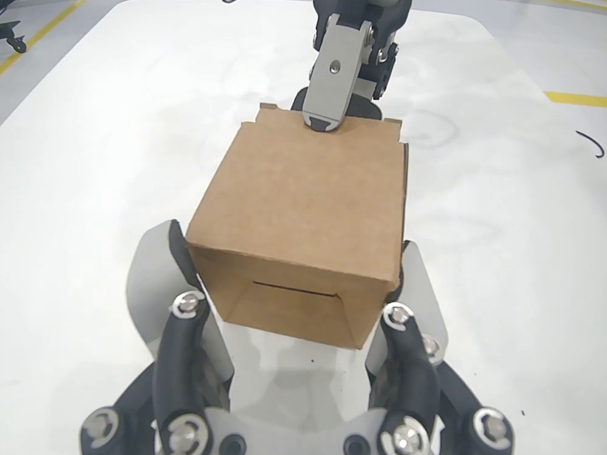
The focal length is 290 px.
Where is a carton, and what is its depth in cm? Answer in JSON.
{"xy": [303, 210], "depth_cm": 11.6}
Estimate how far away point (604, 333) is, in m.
0.171
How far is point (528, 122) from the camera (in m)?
0.296
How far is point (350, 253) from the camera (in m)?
0.104
